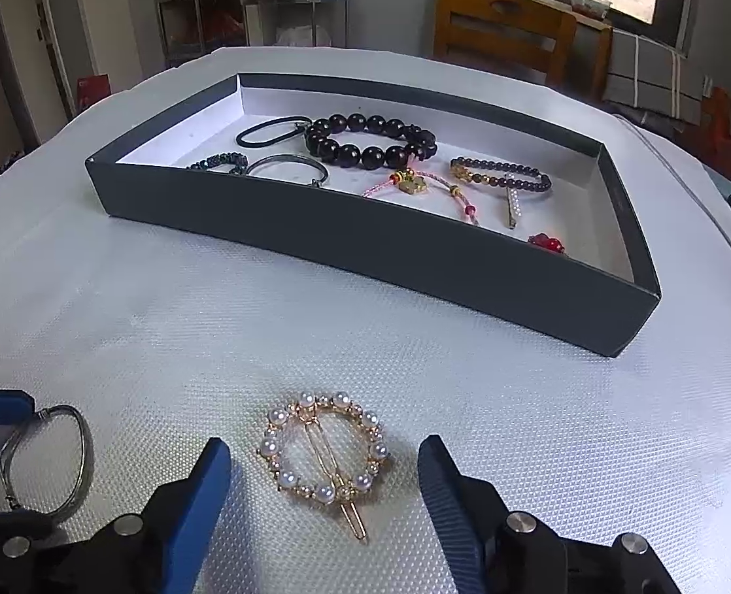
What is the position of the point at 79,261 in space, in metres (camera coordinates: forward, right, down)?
(0.184, -0.158, -0.025)

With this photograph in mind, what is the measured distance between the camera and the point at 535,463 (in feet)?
0.40

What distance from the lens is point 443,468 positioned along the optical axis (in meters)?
0.10

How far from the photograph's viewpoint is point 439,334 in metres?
0.16

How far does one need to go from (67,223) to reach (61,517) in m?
0.20

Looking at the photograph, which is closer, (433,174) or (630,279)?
(630,279)

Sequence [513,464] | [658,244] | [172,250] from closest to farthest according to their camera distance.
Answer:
[513,464] < [172,250] < [658,244]

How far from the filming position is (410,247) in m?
0.16

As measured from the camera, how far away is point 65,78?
1716 millimetres

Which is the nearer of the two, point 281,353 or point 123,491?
point 123,491

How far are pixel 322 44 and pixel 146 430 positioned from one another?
124.9 centimetres

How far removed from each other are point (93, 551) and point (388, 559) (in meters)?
0.08

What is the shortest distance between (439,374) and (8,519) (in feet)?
0.52

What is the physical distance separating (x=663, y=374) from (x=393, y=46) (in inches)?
51.97

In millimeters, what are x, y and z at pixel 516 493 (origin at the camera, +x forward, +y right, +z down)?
(114, 51, 62)

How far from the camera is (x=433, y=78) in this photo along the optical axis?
443 millimetres

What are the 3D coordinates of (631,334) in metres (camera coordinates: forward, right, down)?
(0.142, 0.112, 0.012)

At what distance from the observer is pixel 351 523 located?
10.5 centimetres

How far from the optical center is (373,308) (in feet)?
0.55

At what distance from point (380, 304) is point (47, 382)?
0.15 m

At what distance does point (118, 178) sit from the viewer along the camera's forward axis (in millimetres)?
184

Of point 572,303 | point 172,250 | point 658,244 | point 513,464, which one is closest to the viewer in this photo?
point 513,464

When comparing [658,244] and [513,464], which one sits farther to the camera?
[658,244]
